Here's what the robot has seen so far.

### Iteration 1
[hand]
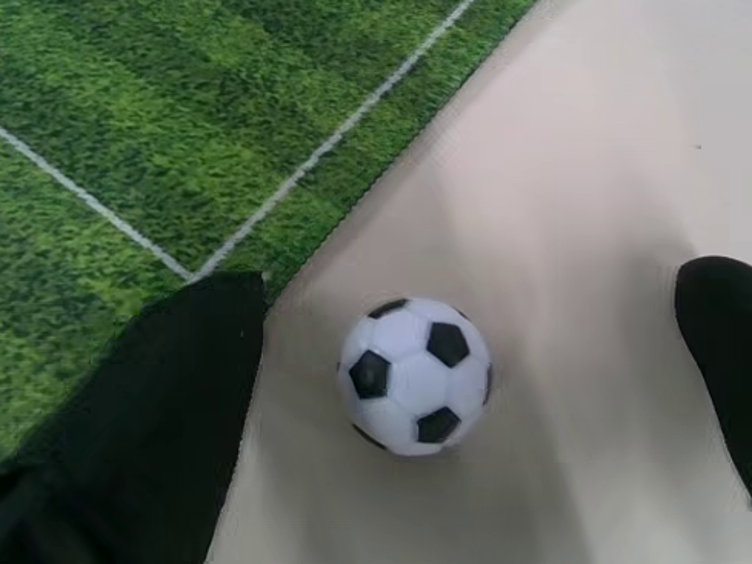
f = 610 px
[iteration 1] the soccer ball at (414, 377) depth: 8.5 cm

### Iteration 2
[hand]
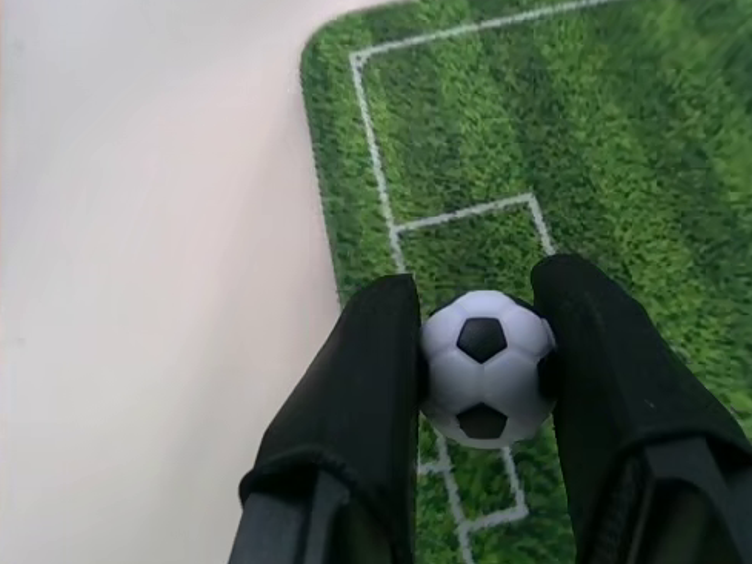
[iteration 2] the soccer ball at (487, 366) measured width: 1.5 cm
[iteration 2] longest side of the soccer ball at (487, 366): 2.2 cm
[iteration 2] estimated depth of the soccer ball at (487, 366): 8.1 cm
